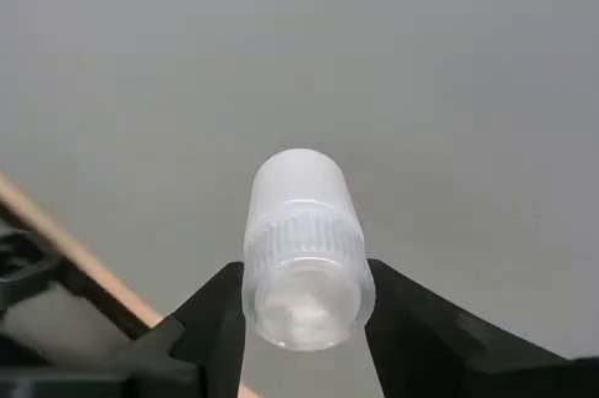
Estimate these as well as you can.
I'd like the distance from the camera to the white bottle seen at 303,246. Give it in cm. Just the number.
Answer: 8.9
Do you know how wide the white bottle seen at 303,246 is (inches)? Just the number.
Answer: 1.1
